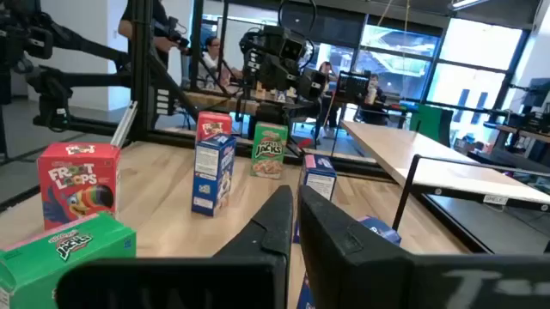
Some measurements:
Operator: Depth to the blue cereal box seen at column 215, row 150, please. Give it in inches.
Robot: Around 16.9 in.
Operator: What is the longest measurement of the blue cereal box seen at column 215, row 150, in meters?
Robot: Somewhere around 0.127 m.
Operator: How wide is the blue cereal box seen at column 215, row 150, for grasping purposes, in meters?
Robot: Just about 0.064 m.
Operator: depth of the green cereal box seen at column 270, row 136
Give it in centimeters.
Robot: Approximately 60.6 cm.
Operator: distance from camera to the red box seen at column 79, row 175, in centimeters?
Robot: Roughly 33.1 cm from the viewpoint.
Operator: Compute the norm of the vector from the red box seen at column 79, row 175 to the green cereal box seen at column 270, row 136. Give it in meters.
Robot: Close to 0.361 m.
